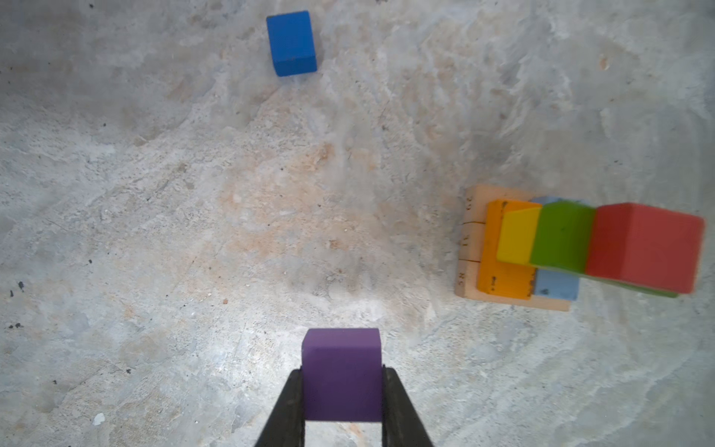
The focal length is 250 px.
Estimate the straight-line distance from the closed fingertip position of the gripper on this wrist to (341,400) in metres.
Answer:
0.005

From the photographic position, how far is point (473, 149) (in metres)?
0.187

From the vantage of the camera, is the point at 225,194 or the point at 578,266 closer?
the point at 578,266

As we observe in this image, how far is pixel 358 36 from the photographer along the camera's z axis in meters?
0.186

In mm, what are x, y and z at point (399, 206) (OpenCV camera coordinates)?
(40, -22, 185)

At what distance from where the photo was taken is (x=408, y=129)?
186mm

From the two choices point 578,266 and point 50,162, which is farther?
point 50,162

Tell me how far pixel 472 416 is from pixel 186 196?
0.259m

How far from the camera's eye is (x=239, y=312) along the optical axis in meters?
0.182

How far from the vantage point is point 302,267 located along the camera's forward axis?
183 millimetres

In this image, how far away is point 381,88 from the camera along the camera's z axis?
0.609 ft

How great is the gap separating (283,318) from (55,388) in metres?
0.167

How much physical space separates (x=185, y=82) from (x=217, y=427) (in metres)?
0.233

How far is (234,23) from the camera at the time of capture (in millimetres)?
183

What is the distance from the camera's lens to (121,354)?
0.585ft

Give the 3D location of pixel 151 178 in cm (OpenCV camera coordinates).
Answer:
(-13.9, -4.1, 18.0)

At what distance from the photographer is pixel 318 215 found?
0.184 m

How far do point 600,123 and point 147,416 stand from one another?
390 millimetres

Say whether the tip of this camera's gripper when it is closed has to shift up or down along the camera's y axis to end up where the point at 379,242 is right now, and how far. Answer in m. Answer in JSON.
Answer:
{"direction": "up", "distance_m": 0.048}

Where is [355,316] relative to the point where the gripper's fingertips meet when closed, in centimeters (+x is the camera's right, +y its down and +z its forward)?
(0.9, 0.2, 8.9)

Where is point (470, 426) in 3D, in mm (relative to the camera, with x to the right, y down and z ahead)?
(93, 130, 186)

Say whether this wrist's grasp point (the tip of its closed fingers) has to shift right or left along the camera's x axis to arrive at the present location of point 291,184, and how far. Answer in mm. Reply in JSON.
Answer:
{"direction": "left", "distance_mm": 39}

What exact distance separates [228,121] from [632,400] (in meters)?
0.361

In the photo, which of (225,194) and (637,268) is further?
(225,194)

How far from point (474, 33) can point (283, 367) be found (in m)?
0.271
